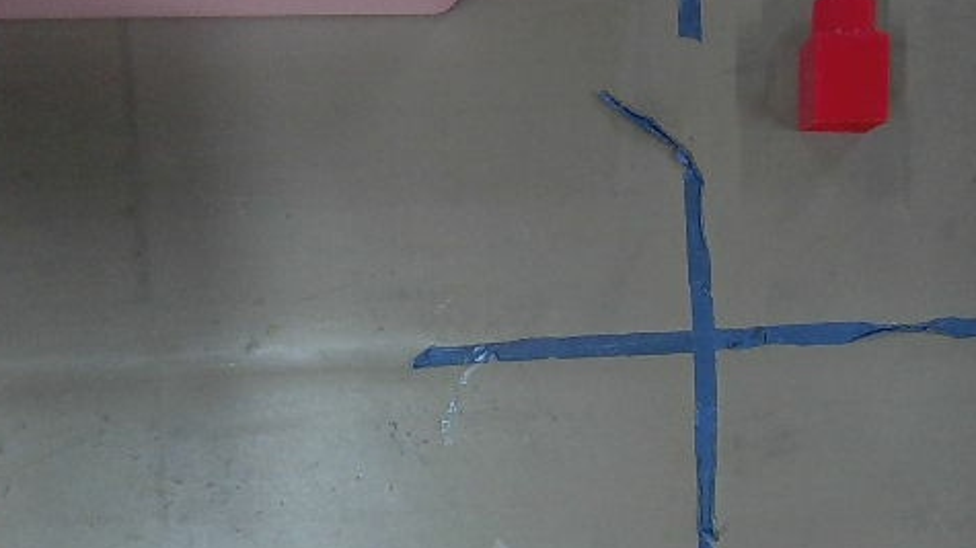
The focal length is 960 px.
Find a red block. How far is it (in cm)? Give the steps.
Pixel: (845, 54)
Opposite edges: (802, 60), (888, 60)
Apparent span = 888 - 802 = 86 px
Physical span ≈ 3.5 cm
Depth = focal length · physical span / apparent span = 960 · 3.5 / 86 = 39.1 cm
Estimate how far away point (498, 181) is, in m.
0.431
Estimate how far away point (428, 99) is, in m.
0.428
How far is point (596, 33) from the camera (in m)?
0.424
